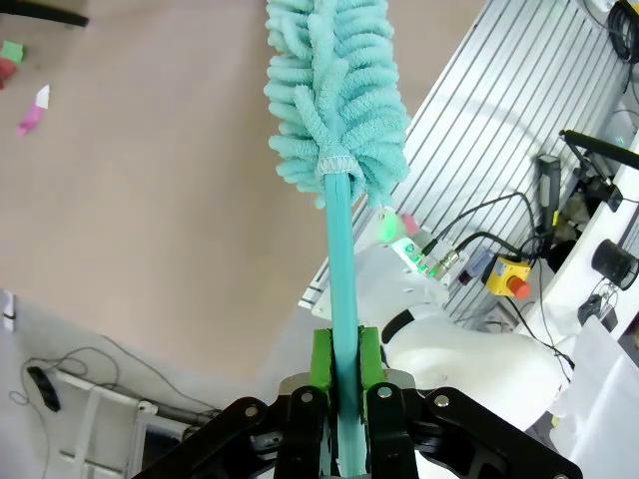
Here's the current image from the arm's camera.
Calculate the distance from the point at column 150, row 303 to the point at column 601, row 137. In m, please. 0.966 m.
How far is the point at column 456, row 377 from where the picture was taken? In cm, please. 38.1 cm.
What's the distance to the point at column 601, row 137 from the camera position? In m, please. 0.645 m.
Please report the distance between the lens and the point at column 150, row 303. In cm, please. 45.1 cm.
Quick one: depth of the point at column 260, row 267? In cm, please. 46.1 cm.
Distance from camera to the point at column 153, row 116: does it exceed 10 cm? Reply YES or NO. YES.
